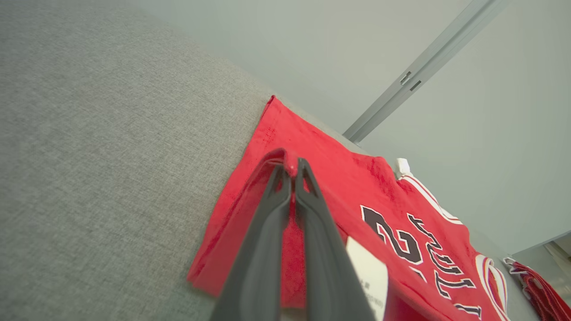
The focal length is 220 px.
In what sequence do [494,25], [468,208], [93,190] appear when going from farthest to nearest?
[468,208] > [494,25] > [93,190]

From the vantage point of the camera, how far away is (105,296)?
0.092 m

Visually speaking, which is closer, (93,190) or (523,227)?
(93,190)

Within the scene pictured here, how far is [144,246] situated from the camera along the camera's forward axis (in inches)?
4.41

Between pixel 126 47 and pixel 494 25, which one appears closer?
pixel 126 47

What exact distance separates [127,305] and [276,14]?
0.571 meters

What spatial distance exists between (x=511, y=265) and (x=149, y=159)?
615 mm

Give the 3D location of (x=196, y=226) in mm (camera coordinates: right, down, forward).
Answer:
(-54, 44, 133)

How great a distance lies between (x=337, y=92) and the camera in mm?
604

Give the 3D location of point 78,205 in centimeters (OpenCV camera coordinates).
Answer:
(-10.6, 2.6, 10.7)

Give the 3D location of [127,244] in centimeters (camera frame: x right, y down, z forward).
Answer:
(-8.1, 4.6, 10.9)

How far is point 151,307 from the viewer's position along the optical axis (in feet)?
0.324

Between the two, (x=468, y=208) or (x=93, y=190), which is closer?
(x=93, y=190)

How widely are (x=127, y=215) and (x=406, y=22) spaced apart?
2.044ft

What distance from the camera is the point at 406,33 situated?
1.652 ft

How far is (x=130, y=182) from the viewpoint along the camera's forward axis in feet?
0.420

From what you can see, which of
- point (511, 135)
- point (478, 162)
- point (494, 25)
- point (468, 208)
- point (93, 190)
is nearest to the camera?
point (93, 190)

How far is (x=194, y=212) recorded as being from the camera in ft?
0.451

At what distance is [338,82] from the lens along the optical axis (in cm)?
58.8

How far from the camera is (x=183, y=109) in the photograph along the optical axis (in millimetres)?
191

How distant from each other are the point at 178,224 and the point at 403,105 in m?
0.653

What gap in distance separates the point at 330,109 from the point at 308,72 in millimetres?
126

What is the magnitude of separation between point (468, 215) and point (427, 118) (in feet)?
1.746
